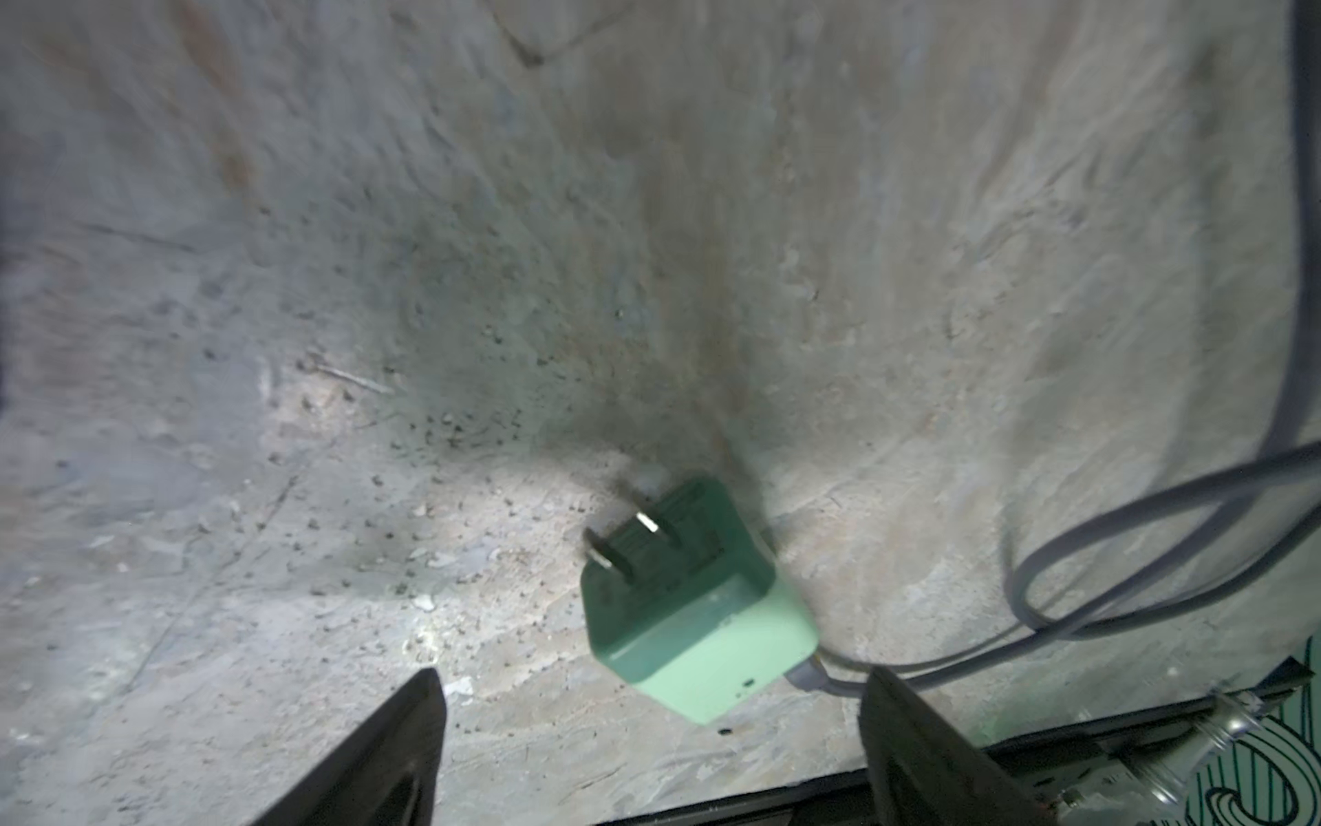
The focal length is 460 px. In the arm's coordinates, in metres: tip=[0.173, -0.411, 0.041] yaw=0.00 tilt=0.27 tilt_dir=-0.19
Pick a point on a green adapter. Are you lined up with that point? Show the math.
Green adapter: at (697, 601)
Spot straight below the gripper: (648, 671)
Offset right in the picture ~ 0.011 m
Offset up in the picture ~ 0.016 m
Picture right, in the arm's axes = (cos(yaw), sin(yaw)) = (cos(0.00), sin(0.00)) = (1.000, 0.000)
Picture up, in the arm's axes = (-sin(yaw), cos(yaw)) = (0.000, 1.000)
Move = offset right * picture right + offset up * picture up = 0.011 * (1.000, 0.000) + 0.016 * (0.000, 1.000) = (0.011, 0.016) m
New position = tip + move = (0.173, -0.411) + (0.011, 0.016) = (0.184, -0.395) m
Length of the move = sqrt(0.011**2 + 0.016**2) = 0.019 m
Lined up (within 0.02 m)? 0.019 < 0.02, so yes
